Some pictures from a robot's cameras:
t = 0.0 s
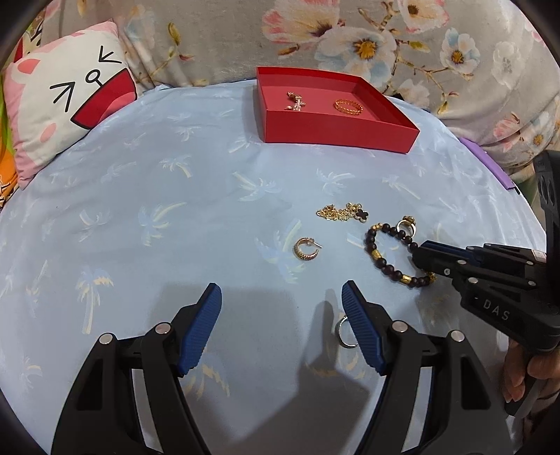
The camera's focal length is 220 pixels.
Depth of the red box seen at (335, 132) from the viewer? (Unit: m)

0.260 m.

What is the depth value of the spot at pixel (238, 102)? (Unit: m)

0.357 m.

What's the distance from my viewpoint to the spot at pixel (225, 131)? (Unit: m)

0.282 m.

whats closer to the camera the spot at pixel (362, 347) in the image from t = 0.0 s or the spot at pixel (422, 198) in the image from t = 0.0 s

The spot at pixel (362, 347) in the image from t = 0.0 s.

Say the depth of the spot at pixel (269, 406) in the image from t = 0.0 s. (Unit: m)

0.087 m.

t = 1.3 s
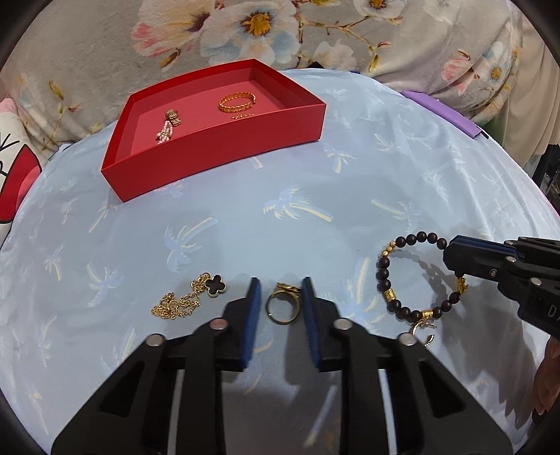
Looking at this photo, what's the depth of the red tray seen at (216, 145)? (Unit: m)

0.190 m.

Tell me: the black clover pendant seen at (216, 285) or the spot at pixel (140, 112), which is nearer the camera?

The black clover pendant seen at (216, 285).

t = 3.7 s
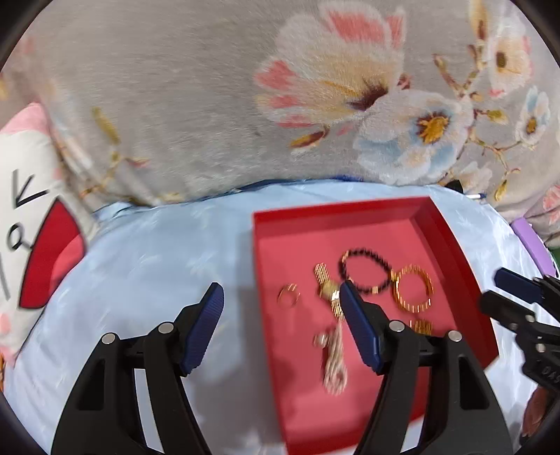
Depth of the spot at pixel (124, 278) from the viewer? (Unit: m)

0.223 m.

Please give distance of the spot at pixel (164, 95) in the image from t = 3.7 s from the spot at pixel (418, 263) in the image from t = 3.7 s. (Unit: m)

0.382 m.

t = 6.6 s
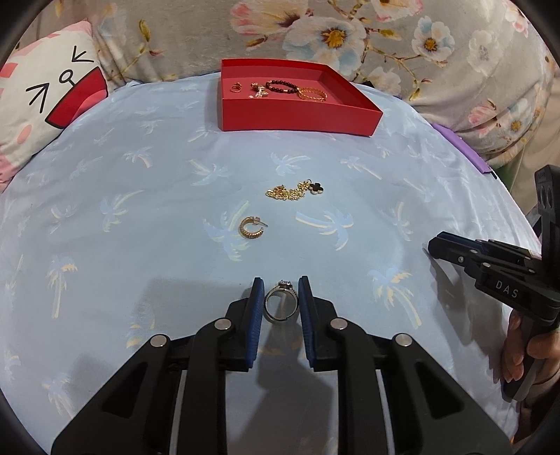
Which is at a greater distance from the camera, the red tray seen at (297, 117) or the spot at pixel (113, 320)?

The red tray seen at (297, 117).

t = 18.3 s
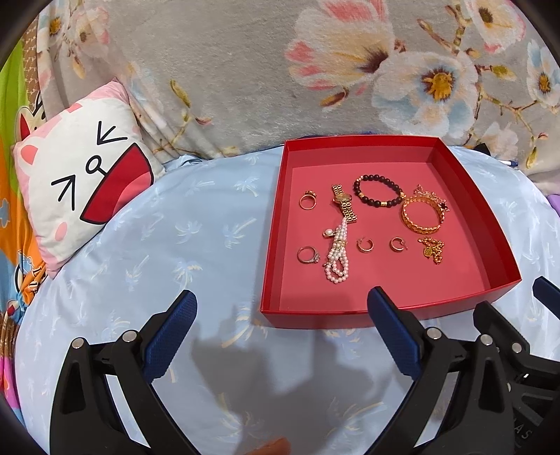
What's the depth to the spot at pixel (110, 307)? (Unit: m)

0.200 m.

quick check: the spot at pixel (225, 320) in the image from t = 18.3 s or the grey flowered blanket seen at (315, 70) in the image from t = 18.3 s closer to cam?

The spot at pixel (225, 320) in the image from t = 18.3 s.

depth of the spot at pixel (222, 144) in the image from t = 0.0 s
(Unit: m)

0.253 m.

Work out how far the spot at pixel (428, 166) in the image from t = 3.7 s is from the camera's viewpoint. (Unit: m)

0.314 m.

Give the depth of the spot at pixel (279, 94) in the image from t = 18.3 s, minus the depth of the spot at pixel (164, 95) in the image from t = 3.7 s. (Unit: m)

0.133 m.

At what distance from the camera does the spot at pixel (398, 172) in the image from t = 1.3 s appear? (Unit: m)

0.208 m.

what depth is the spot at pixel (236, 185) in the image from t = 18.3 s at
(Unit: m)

0.332 m.

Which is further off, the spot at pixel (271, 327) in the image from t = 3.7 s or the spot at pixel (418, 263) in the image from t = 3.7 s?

The spot at pixel (418, 263) in the image from t = 3.7 s.

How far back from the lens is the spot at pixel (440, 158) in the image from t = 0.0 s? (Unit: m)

0.328 m.

